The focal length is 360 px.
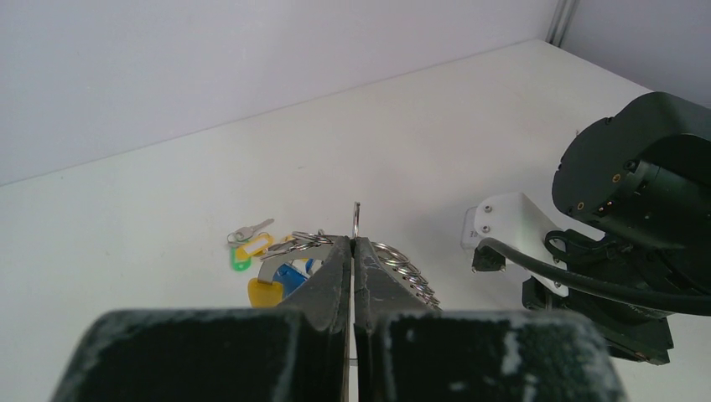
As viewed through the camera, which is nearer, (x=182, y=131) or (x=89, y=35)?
(x=89, y=35)

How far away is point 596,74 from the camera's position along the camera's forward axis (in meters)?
0.71

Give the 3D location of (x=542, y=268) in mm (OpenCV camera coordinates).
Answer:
(109, 38, 213)

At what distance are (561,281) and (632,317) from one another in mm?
83

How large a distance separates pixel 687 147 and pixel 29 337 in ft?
1.83

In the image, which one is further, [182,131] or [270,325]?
[182,131]

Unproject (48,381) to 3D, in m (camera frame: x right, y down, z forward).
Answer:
(-0.297, 0.170, 0.343)

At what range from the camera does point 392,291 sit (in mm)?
90

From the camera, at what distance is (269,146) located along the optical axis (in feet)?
1.92

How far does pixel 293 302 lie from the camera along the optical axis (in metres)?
0.08

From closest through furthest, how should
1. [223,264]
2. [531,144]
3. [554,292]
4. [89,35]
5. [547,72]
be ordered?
[554,292] < [223,264] < [89,35] < [531,144] < [547,72]

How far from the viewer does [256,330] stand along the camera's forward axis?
3.3 cm

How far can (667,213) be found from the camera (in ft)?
0.56

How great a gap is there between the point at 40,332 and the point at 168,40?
0.40 m

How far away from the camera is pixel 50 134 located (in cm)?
52.5

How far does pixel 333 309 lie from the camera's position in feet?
0.26

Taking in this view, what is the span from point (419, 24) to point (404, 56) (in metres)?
0.06
